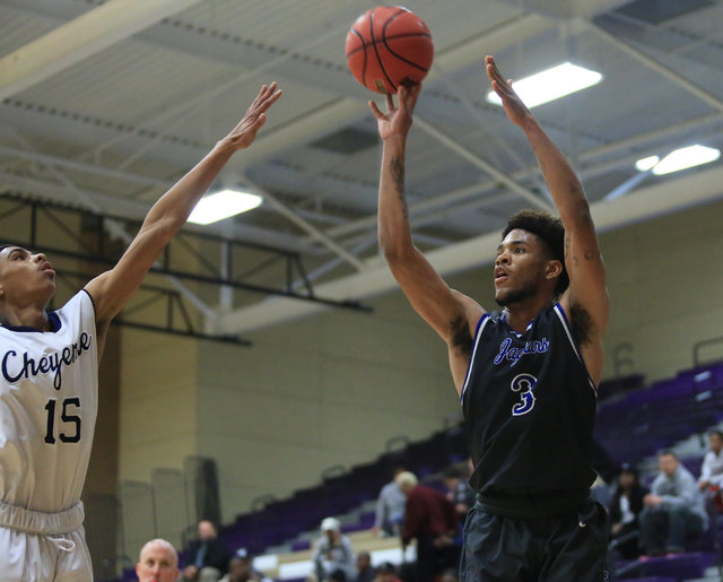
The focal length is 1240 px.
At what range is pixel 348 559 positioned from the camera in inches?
608

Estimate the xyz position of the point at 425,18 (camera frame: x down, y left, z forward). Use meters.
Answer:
(-3.58, -0.84, 16.25)

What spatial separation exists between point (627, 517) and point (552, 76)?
4775 mm

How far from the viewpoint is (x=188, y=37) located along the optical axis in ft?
53.2

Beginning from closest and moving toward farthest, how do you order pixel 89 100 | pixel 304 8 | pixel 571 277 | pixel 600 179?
pixel 571 277, pixel 304 8, pixel 89 100, pixel 600 179

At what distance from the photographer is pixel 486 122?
720 inches

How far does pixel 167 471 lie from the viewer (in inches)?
891

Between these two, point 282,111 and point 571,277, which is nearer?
point 571,277

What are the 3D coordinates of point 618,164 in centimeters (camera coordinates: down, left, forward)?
(-199, -405, 1948)

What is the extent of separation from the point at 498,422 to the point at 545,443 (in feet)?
0.59

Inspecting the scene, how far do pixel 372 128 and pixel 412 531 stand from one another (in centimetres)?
828

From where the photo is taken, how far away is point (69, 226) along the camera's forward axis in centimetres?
2405

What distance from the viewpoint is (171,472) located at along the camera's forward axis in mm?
22781

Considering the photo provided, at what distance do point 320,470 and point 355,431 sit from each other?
1.13m

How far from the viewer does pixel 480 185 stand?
21406 millimetres

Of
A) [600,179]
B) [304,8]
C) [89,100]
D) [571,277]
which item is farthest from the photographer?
[600,179]

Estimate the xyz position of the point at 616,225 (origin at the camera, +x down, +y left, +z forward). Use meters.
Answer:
(-0.91, -3.55, 17.22)

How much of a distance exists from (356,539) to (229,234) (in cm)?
609

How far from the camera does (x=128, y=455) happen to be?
2433 cm

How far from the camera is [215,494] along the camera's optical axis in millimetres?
22844

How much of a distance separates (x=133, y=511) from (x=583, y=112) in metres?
10.6

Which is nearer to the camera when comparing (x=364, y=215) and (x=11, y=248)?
(x=11, y=248)

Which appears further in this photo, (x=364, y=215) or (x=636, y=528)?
(x=364, y=215)
